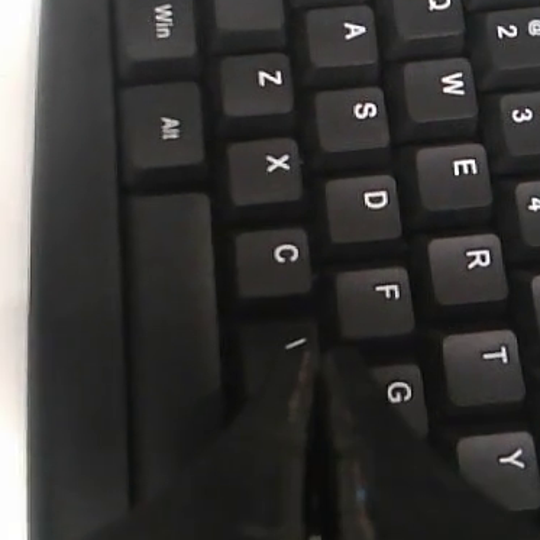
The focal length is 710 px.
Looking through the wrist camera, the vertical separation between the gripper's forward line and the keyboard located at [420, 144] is 0.040 m up.
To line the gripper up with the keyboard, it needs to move 0.022 m right.
